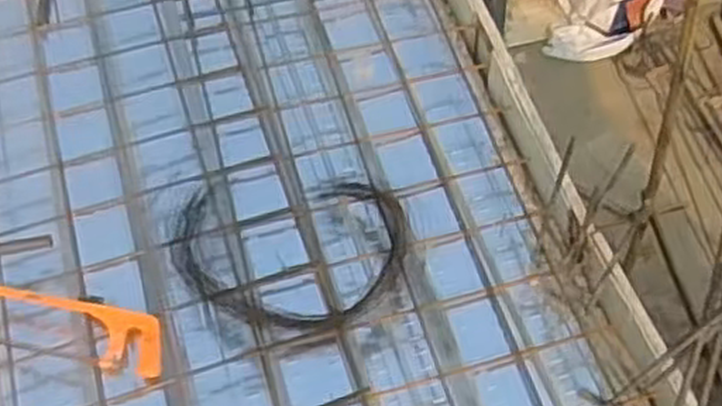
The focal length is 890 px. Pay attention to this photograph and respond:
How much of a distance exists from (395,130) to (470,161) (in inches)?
7.71

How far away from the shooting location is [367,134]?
2133 millimetres

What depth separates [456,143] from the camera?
2205mm

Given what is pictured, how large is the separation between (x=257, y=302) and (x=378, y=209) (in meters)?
0.361

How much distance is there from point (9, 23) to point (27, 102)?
11.96 inches

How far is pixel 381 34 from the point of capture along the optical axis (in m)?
2.320

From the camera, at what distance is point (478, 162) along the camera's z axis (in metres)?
2.109

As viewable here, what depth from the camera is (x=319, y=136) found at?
2.147m

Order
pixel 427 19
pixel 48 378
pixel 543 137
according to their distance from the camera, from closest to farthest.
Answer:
pixel 48 378 → pixel 543 137 → pixel 427 19

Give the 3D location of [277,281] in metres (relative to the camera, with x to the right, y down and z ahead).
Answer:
(-0.170, 0.161, 1.863)

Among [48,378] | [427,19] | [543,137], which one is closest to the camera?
[48,378]

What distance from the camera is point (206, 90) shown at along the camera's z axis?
2228 mm

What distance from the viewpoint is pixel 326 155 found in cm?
210.9

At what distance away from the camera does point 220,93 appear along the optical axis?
222.2cm

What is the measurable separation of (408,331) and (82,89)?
1035 millimetres

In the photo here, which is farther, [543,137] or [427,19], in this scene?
[427,19]

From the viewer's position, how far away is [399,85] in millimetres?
2225

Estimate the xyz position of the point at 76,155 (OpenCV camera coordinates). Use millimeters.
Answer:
(-653, -110, 2126)

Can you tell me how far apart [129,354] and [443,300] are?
0.619m

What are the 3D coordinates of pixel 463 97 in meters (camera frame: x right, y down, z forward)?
(0.260, -0.265, 2.224)

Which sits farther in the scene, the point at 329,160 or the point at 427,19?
the point at 427,19

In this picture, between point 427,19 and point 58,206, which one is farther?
point 427,19

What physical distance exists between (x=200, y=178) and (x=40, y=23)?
28.31 inches
